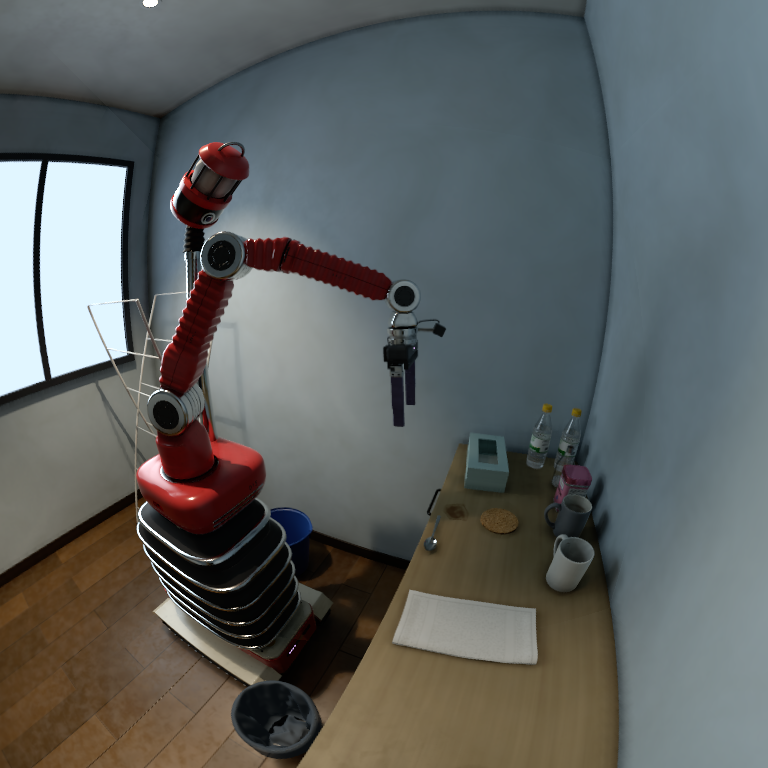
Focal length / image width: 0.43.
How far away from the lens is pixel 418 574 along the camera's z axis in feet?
1.981

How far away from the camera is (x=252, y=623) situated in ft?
2.532

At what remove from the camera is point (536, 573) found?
22.90 inches

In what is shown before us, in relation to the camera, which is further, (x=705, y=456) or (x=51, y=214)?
(x=51, y=214)

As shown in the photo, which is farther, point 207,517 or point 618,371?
point 618,371

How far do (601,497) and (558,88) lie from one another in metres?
1.300

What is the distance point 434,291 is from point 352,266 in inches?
18.61

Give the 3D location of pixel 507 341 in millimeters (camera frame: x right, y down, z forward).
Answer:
(404, -139, 1029)

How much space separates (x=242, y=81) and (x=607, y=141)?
164.8 cm

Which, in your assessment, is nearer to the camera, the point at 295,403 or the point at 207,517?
the point at 207,517

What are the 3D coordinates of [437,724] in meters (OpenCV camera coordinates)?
(0.077, 0.491, 0.293)

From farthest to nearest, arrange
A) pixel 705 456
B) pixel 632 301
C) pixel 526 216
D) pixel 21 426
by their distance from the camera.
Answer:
pixel 21 426 > pixel 526 216 > pixel 632 301 > pixel 705 456

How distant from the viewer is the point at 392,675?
38.2cm

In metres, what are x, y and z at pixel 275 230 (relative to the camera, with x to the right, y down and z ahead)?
(-0.449, -0.635, 1.223)

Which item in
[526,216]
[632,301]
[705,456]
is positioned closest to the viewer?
[705,456]

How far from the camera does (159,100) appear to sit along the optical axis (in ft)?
3.582

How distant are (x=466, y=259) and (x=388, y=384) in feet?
1.731

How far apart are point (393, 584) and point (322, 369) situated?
3.434 feet

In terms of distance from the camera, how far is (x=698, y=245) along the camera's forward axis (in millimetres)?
338

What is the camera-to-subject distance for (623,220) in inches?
27.32

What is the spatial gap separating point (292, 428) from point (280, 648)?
938 millimetres

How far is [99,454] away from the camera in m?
1.441

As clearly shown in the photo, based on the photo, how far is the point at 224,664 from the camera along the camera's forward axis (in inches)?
29.67
